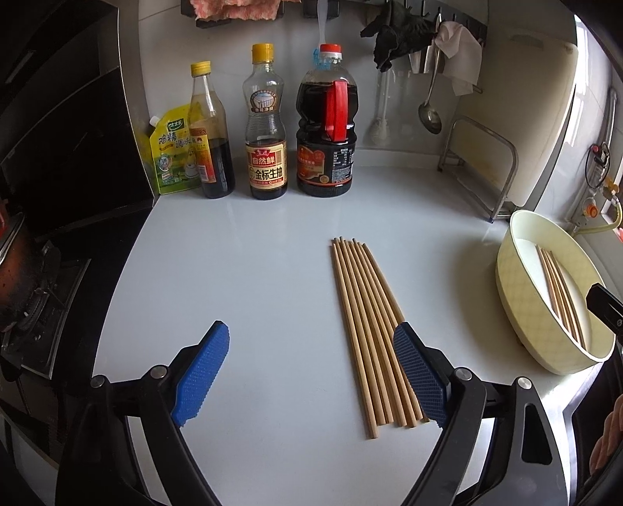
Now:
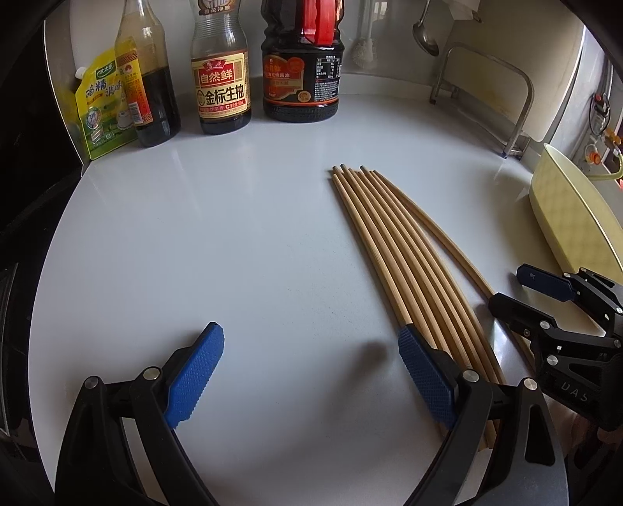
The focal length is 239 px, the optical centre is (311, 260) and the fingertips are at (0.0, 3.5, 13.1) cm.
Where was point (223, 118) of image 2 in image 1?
[267, 190]
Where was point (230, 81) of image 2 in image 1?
[273, 165]
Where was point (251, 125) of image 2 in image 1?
[287, 194]
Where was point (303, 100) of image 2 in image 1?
[323, 181]
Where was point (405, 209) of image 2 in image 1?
[376, 276]
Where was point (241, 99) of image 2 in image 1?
[280, 177]
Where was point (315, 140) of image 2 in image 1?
[330, 213]
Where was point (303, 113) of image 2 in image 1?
[324, 190]
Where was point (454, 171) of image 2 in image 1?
[436, 242]
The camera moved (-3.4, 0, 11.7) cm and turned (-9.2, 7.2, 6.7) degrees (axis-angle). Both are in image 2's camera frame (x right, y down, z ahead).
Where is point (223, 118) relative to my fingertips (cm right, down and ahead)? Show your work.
Match in image 1: (267, 190)
Lens distortion: too large to triangulate
Depth by eye ≈ 22.4 cm
Right of the camera ≈ -10.0 cm
Down from the camera ≈ -16.1 cm
From the fingertips = (right, down, depth) − fingertips = (-10.0, -16.1, 22.4) − (0.0, 3.5, 13.1) = (-10.0, -19.6, 9.3) cm
Between the fingers? no
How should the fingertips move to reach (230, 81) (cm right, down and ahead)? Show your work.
Match in image 1: (273, 165)
Lens distortion: too large to triangulate
Depth by eye ≈ 19.1 cm
Right of the camera ≈ -8.6 cm
Down from the camera ≈ -19.0 cm
From the fingertips = (right, down, depth) − fingertips = (-8.6, -19.0, 19.1) − (0.0, 3.5, 13.1) = (-8.6, -22.5, 6.0) cm
Between the fingers? no
